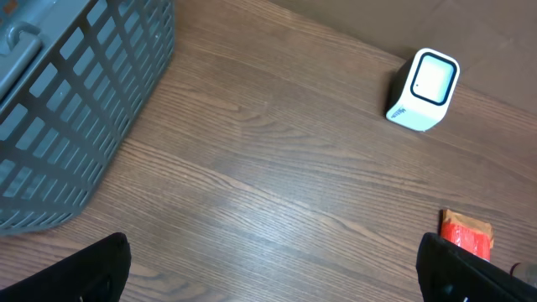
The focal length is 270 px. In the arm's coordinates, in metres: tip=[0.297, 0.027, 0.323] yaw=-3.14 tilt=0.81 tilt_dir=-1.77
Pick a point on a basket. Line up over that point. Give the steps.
Basket: at (86, 49)
Going straight down, the gripper lands at: (221, 245)
Error right in the picture ~ -0.136 m
Error up in the picture ~ 0.158 m
Picture right, in the arm's axes = (cos(yaw), sin(yaw)) = (cos(-3.14), sin(-3.14)) = (-1.000, -0.002)
Picture up, in the arm's axes = (-sin(yaw), cos(yaw)) = (0.002, -1.000)
Move = error right * picture right + error up * picture up = -0.136 * (-1.000, -0.002) + 0.158 * (0.002, -1.000) = (0.136, -0.158) m
New position = tip + move = (0.297, 0.027) + (0.136, -0.158) = (0.433, -0.131) m
Length of the move = sqrt(0.136**2 + (-0.158)**2) = 0.208 m
Lined up before moving (within 0.02 m)? 0.208 >= 0.02, so no
